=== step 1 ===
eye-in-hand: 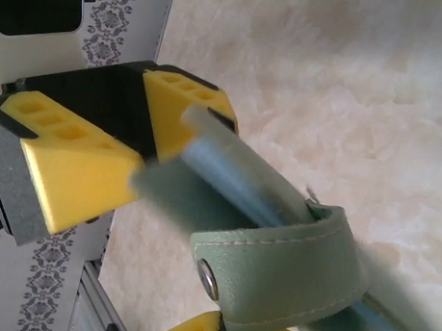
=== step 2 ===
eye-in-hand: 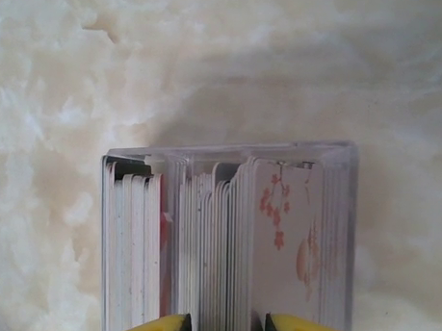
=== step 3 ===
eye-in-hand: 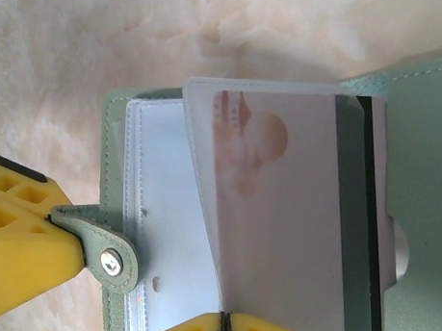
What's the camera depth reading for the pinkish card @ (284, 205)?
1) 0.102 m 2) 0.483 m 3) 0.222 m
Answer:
1) 0.102 m
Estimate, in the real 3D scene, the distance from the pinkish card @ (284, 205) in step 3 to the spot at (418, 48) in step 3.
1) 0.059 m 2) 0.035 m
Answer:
1) 0.059 m
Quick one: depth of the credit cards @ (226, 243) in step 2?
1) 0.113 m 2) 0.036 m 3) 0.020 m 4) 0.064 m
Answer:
1) 0.113 m
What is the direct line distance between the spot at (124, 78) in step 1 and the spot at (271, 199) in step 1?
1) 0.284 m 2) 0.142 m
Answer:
2) 0.142 m
